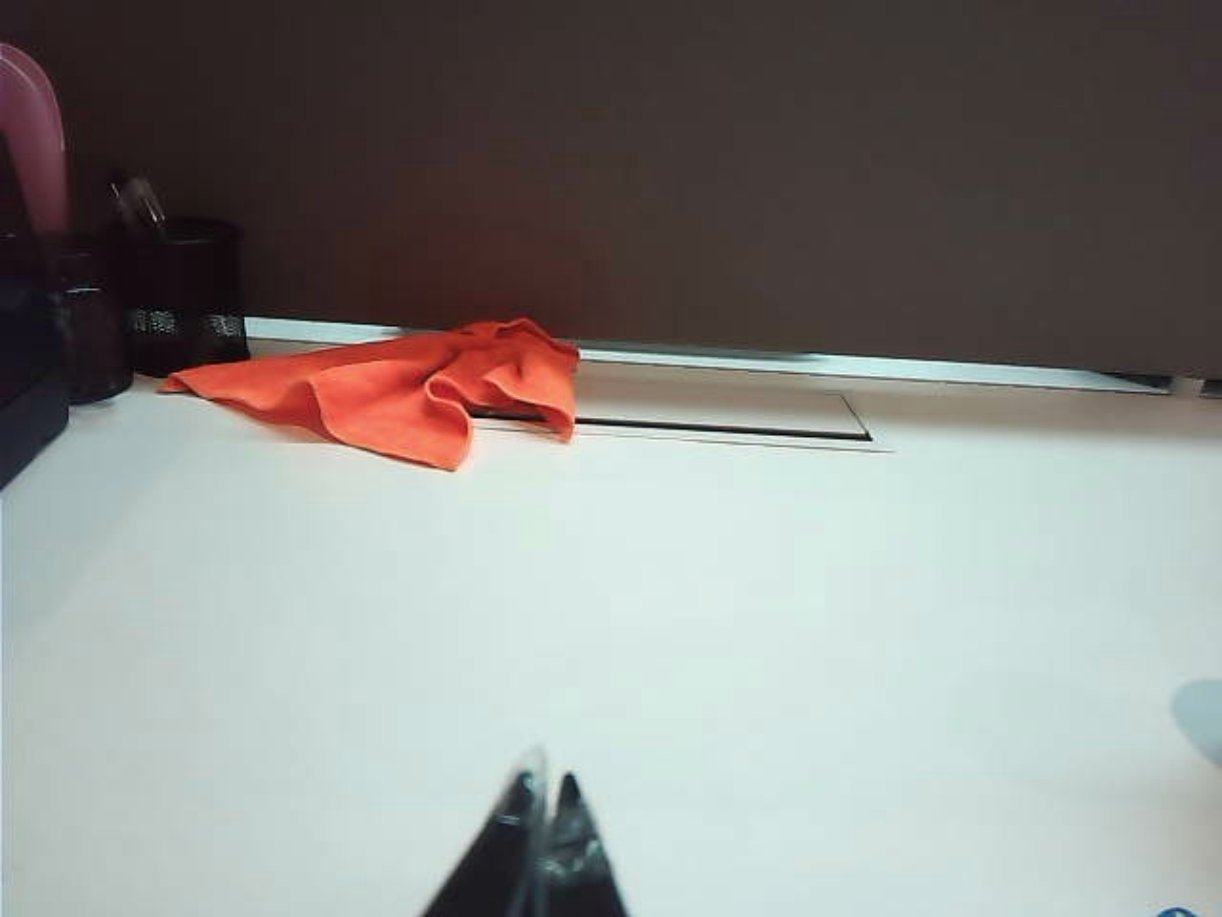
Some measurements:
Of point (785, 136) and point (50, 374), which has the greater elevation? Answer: point (785, 136)
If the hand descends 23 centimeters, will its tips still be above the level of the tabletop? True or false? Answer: False
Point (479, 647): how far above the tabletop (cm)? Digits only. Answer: 0.0
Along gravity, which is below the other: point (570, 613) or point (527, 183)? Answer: point (570, 613)
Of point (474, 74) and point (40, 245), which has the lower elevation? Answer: point (40, 245)
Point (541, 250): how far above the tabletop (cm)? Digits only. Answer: 9.2
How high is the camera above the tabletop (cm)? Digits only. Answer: 24.3
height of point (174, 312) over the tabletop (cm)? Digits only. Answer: 4.6
